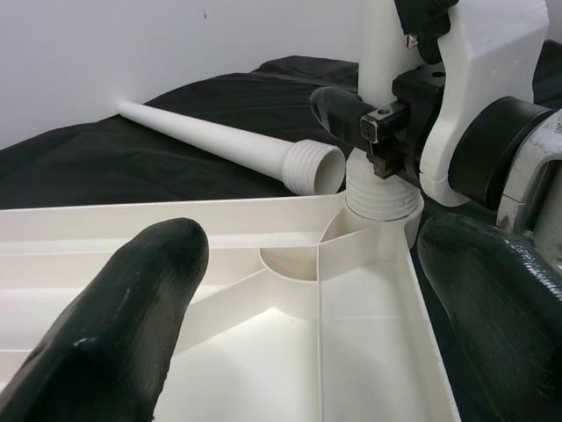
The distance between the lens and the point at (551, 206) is 12cm.
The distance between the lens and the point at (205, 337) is 22cm.
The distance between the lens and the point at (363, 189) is 23cm.
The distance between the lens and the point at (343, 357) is 20cm.
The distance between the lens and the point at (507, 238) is 7cm.
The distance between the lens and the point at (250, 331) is 22cm.
